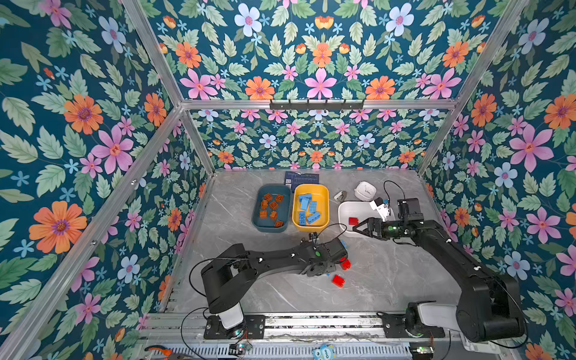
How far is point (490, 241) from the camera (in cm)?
82.0
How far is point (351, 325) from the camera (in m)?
0.765
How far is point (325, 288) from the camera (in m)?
0.835
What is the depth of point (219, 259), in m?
0.479
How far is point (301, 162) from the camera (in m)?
1.219
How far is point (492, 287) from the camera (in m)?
0.449
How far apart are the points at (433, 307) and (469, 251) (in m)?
0.477
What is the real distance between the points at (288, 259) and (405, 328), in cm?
52.0
